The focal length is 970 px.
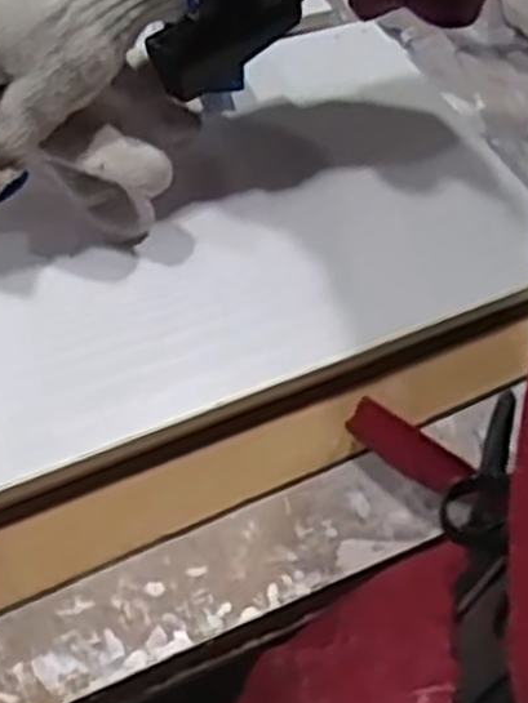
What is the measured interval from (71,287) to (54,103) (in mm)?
90

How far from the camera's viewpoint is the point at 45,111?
1.212 ft

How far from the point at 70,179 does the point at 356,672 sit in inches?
8.86

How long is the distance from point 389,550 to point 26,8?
0.265 m

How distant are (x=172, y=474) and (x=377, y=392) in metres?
0.106

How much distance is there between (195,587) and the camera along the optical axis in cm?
39.7

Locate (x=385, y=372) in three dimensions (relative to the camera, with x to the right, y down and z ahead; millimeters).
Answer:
(55, 9, 462)

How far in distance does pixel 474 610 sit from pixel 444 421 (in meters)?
0.138

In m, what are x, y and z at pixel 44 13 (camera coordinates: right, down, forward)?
(-0.083, -0.128, 0.349)

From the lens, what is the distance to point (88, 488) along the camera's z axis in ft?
1.313

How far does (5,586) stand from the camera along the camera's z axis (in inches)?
14.80

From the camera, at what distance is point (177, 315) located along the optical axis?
1.446ft

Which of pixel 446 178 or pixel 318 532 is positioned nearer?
pixel 318 532

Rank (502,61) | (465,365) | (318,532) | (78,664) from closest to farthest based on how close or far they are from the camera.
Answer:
1. (78,664)
2. (318,532)
3. (465,365)
4. (502,61)

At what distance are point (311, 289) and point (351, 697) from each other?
0.180 meters

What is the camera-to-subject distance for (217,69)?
436 millimetres

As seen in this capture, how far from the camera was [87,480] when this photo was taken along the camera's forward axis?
400 mm

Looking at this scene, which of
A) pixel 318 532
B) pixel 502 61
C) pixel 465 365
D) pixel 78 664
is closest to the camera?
pixel 78 664

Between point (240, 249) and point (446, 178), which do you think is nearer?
point (240, 249)

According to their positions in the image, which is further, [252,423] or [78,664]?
[252,423]

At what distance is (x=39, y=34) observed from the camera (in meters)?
0.350

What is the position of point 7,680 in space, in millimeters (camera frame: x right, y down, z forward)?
(-94, 119, 363)

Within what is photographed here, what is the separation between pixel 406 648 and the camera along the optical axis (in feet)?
1.172
